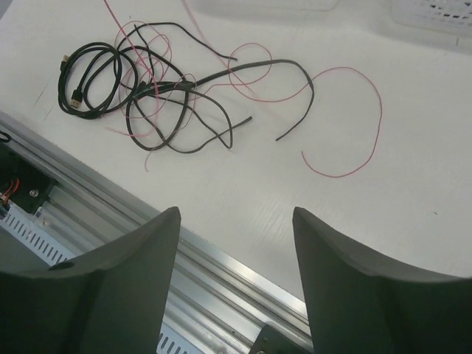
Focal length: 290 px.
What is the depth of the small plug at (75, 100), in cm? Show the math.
Actual size ~ 3.5 cm
Endpoints: (74, 108), (79, 89)
Size in pixels = sqrt((79 - 74)**2 + (108 - 89)**2) = 20 px
Depth = focal length * actual size / size in pixels = 290 * 3.5 / 20 = 50.8 cm
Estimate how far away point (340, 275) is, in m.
0.082
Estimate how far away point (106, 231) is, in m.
0.452
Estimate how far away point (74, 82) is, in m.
0.524
